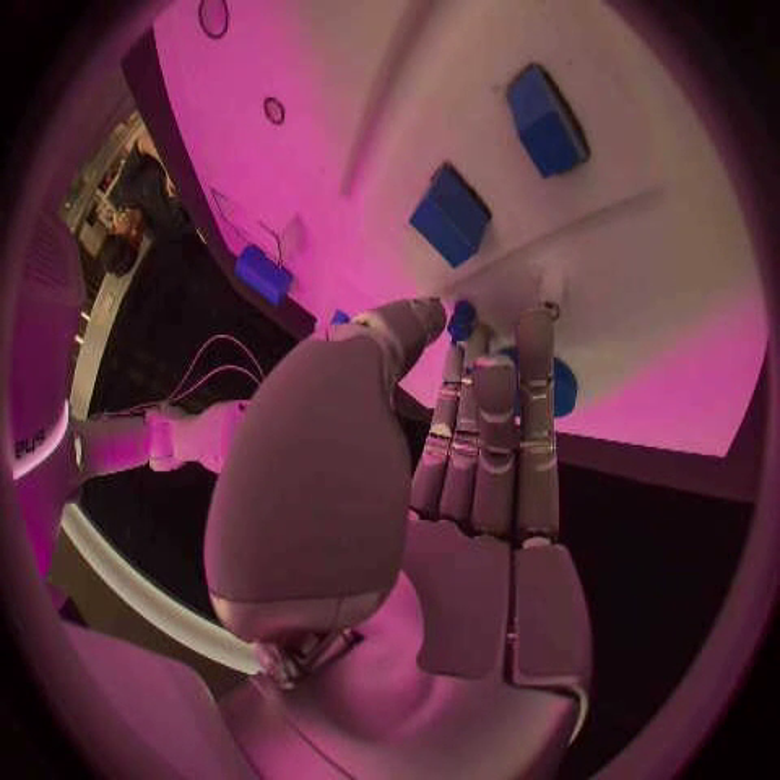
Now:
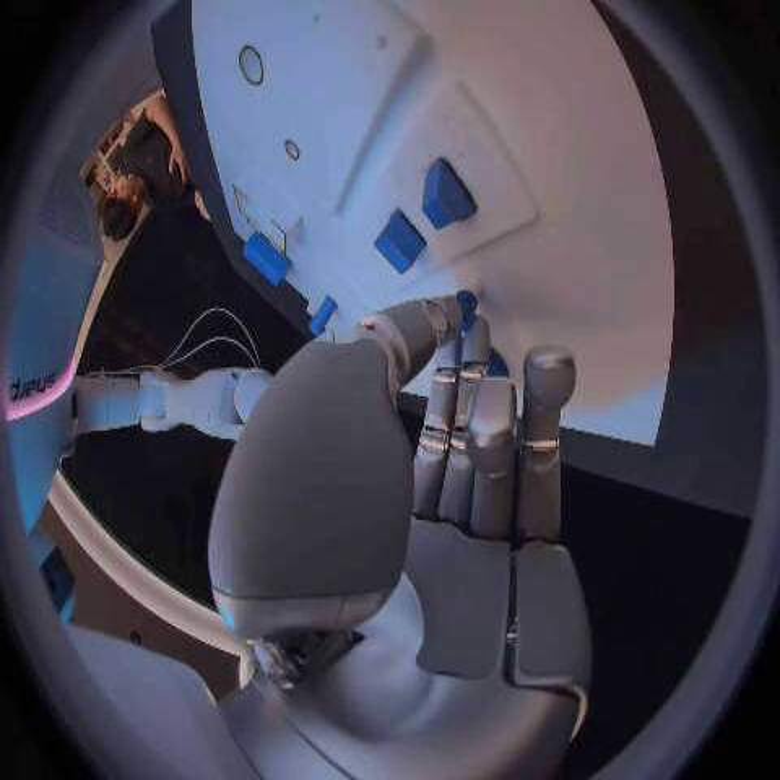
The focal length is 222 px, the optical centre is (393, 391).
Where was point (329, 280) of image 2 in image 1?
[340, 290]
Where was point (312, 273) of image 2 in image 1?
[319, 284]
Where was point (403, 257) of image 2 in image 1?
[464, 236]
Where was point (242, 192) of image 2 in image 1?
[223, 193]
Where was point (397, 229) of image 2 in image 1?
[451, 192]
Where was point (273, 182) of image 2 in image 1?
[257, 169]
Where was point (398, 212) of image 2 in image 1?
[448, 166]
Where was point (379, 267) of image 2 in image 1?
[408, 263]
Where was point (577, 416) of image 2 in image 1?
[651, 432]
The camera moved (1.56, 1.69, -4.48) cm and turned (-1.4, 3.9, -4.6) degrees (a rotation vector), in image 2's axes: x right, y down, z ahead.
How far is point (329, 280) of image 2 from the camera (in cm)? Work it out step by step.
Same point in image 1: (340, 290)
Lens distortion: too large to triangulate
Depth by eye ~ 22.4 cm
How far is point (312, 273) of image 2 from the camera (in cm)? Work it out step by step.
Same point in image 1: (319, 284)
Lens distortion: too large to triangulate
Depth by eye ~ 23.6 cm
